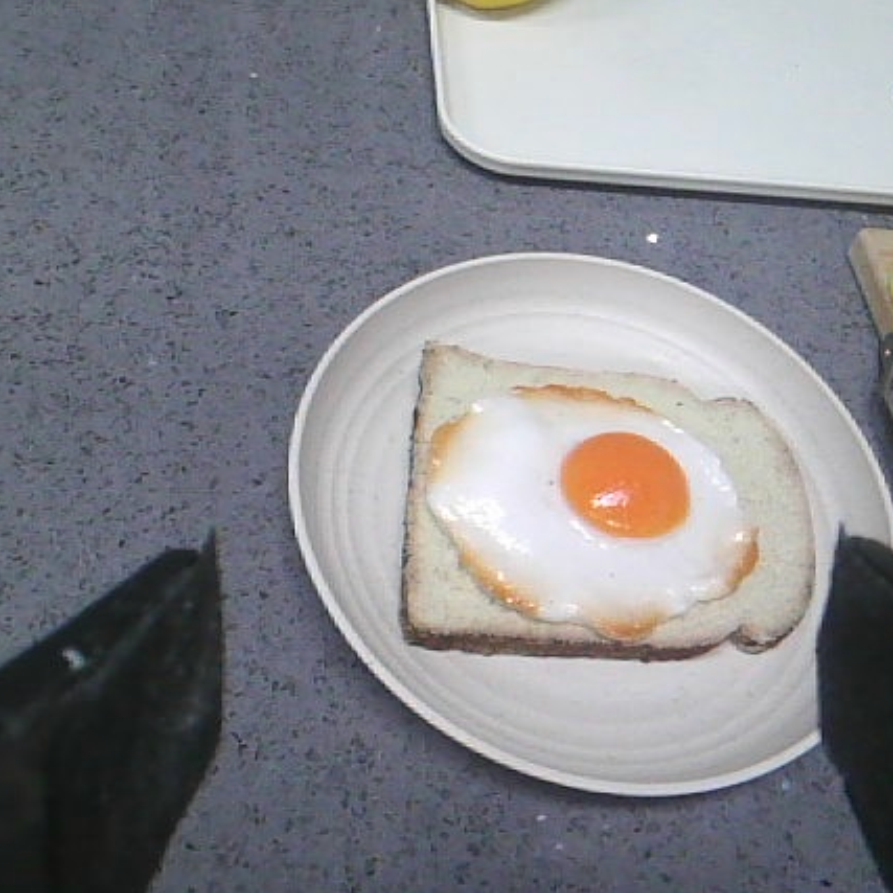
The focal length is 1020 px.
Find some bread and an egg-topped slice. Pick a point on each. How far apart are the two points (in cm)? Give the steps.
Bread: pixel (448, 613), depth ≈ 29.5 cm
Egg-topped slice: pixel (592, 515), depth ≈ 31.5 cm
Difference in the image plane ≈ 5.0 cm
Depth difference = 31.5 − 29.5 = 2.0 cm
Distance = √(difference in the image plane² + depth difference²) = √(5.0² + 2.0²) = 5.4 cm
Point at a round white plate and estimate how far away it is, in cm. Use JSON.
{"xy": [714, 720], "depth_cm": 30.3}
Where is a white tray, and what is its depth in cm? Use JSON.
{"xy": [774, 55], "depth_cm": 55.3}
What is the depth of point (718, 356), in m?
0.385
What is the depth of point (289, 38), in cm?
47.9
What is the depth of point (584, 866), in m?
0.274
